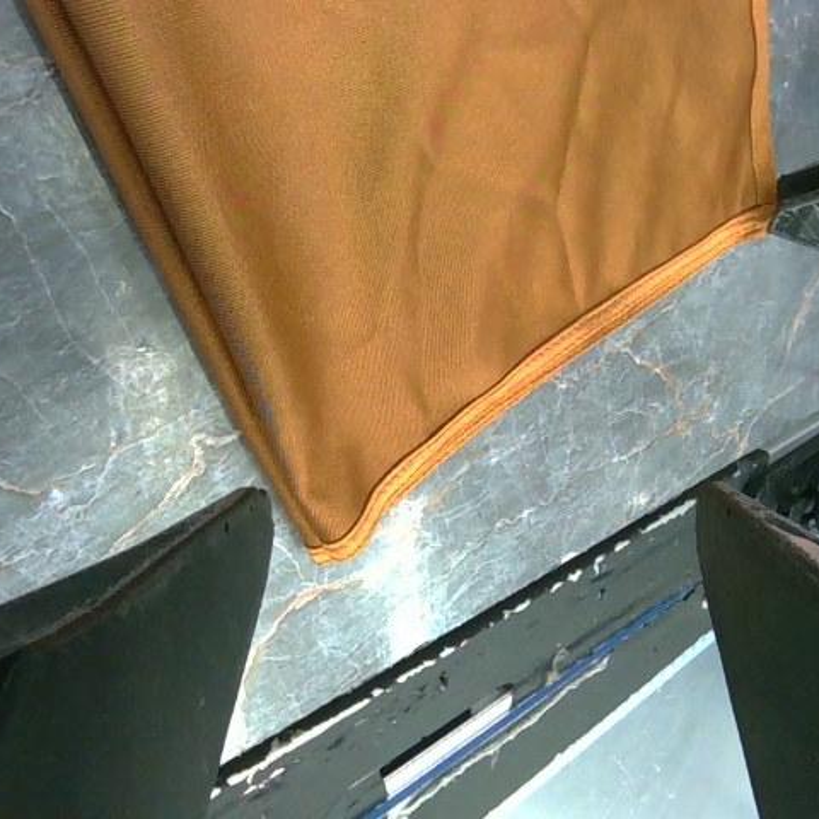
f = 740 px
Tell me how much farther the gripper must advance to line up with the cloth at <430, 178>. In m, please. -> Approx. 0.102 m.
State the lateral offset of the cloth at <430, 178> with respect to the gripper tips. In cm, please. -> Left: 1.4 cm.
